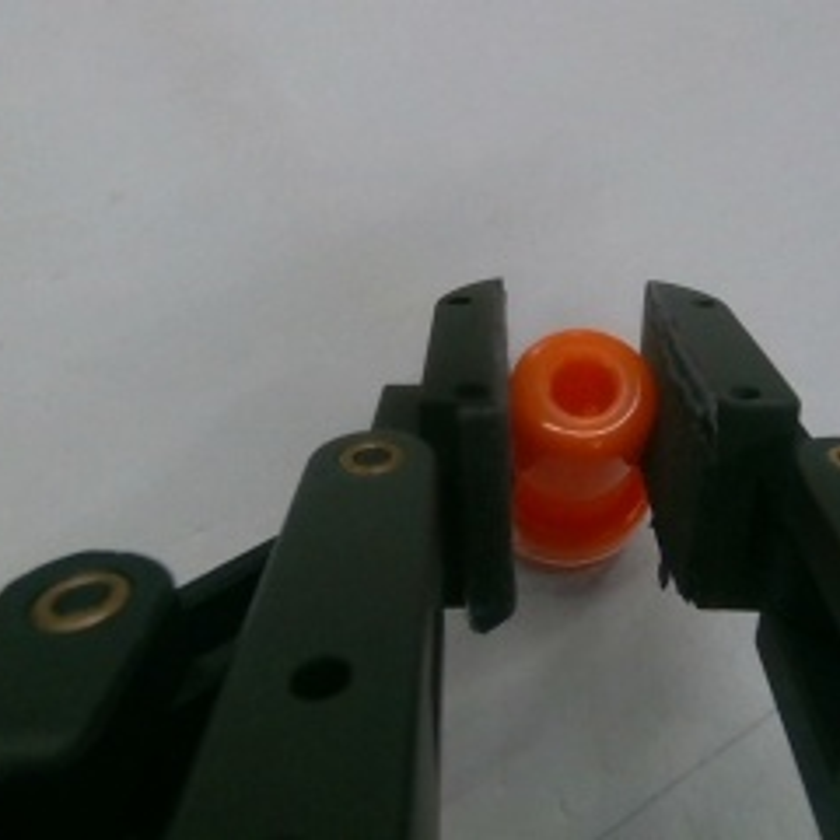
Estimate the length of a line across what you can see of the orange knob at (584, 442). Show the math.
Real span ≈ 3.2 cm
Edge pixels: (584, 330), (584, 565)
Span in pixels = 565 - 330 = 235 px
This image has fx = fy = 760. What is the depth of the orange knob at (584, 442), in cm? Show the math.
Depth = focal length × real span / span in pixels = 760 × 3.2 / 235 = 10.3 cm
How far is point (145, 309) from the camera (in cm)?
13.2
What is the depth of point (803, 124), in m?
0.16
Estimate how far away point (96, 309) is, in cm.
13.2
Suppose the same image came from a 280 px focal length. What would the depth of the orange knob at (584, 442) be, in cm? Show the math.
Depth = focal length × real span / span in pixels = 280 × 3.2 / 235 = 3.8 cm
